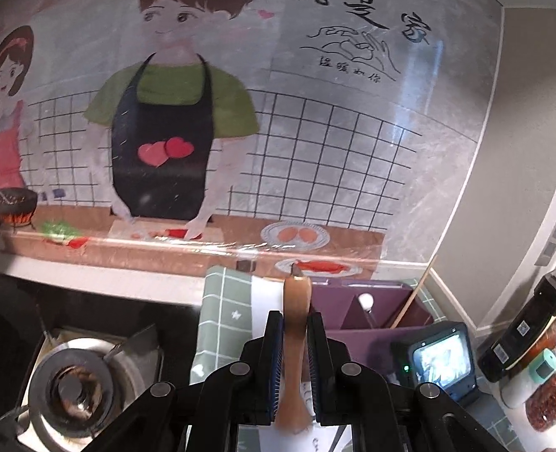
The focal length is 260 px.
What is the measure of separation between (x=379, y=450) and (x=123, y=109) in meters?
0.426

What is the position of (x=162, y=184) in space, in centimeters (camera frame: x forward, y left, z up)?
(36.6, 17.8, 6.7)

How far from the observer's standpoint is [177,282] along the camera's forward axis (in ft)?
1.360

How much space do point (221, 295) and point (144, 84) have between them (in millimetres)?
338

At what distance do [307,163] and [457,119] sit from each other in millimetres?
292

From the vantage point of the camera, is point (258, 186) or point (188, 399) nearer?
point (188, 399)

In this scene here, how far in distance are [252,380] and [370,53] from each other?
402 millimetres

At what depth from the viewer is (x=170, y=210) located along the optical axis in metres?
0.389

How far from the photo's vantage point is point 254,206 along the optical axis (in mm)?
403

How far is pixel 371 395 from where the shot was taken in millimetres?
57

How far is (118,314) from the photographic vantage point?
12.67 inches

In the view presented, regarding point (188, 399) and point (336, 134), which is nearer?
point (188, 399)

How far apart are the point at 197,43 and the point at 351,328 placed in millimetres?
441

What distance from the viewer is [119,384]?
0.223 metres

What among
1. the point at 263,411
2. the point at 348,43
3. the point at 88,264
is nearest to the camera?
the point at 263,411

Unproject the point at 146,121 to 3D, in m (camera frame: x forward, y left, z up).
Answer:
(0.317, 0.189, 0.154)

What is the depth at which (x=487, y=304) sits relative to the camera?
32.4 cm

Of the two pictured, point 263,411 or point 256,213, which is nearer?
point 263,411

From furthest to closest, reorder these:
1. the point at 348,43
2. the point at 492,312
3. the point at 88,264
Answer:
1. the point at 88,264
2. the point at 492,312
3. the point at 348,43

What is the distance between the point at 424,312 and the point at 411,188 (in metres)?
0.222

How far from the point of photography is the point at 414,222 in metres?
0.448

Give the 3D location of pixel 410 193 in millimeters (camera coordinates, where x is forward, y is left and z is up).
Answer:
(417, -236, 62)

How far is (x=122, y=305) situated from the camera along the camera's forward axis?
1.106 feet
